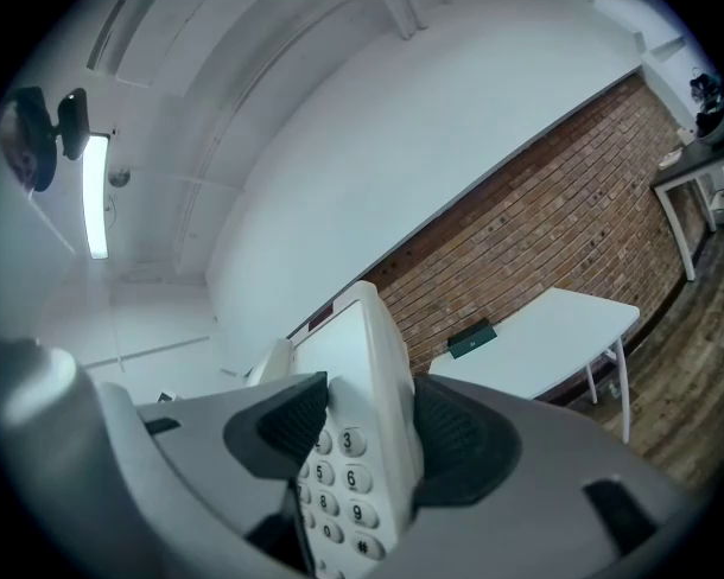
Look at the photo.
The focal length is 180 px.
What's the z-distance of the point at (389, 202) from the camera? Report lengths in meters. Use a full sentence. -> The z-distance from the camera to the point at (389, 202) is 0.933 m.
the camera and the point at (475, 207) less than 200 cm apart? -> yes
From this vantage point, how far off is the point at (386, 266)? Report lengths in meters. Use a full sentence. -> The camera is separated from the point at (386, 266) by 1.138 m.
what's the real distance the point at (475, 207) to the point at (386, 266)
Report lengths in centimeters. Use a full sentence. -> In the real scene, the point at (475, 207) and the point at (386, 266) are separated by 63.7 cm, point to point.
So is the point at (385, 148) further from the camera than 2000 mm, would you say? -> no
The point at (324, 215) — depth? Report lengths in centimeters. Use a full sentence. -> The camera is separated from the point at (324, 215) by 114.5 cm.
